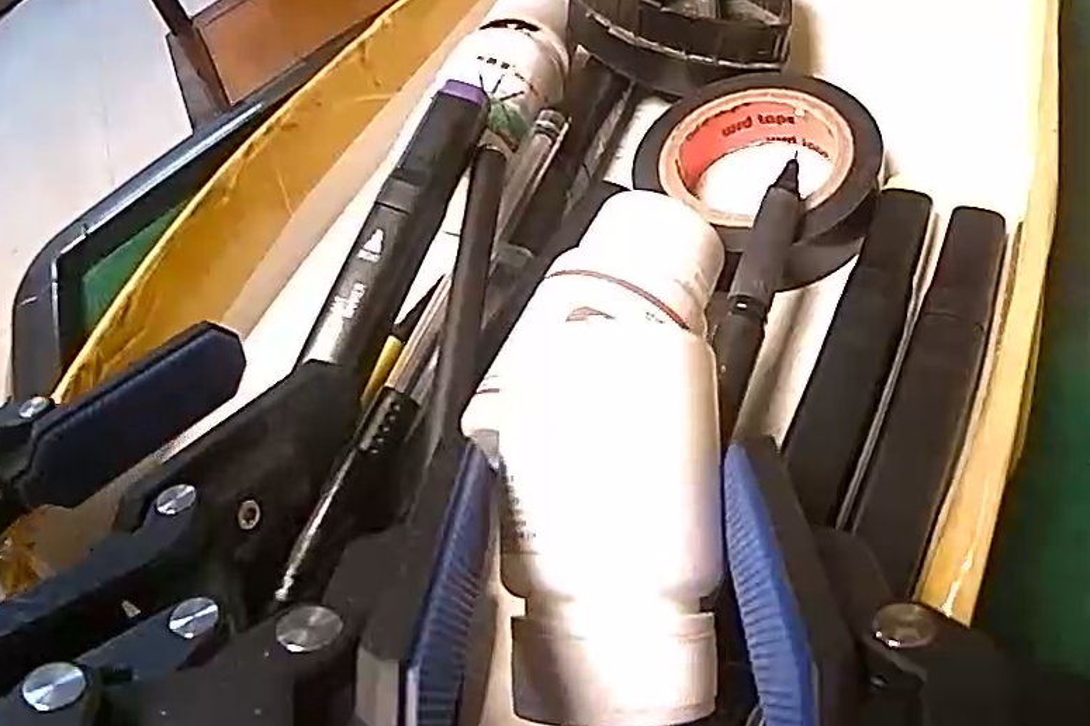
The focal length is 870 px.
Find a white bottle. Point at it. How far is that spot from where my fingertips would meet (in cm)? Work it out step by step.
Where the fingertips would meet: pixel (615, 472), depth ≈ 12.9 cm
White bottle: pixel (592, 408), depth ≈ 11.4 cm
Forward = object depth - fingertip depth = 11.4 - 12.9 = -1.5 cm
Right of the fingertips ≈ -0.3 cm
Down from the fingertips ≈ -1.3 cm
Straight-line distance = √(forward² + right² + down²) = √((-1.5)² + (-0.3)² + (-1.3)²) = 2.0 cm
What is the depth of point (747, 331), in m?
0.166
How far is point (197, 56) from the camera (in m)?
1.000
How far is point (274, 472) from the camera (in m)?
0.137
